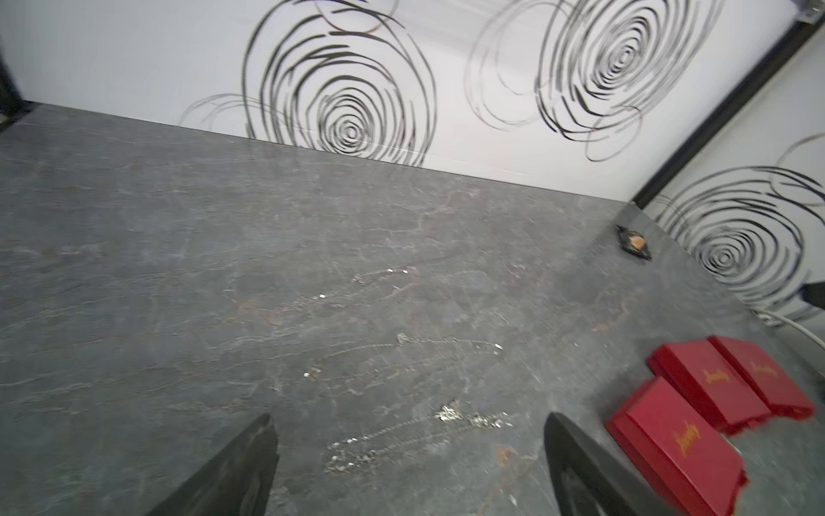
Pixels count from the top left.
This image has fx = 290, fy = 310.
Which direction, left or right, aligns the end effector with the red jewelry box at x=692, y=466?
right

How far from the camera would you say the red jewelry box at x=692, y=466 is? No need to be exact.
about 25 centimetres

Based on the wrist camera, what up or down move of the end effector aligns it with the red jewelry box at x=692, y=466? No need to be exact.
down: 18 centimetres

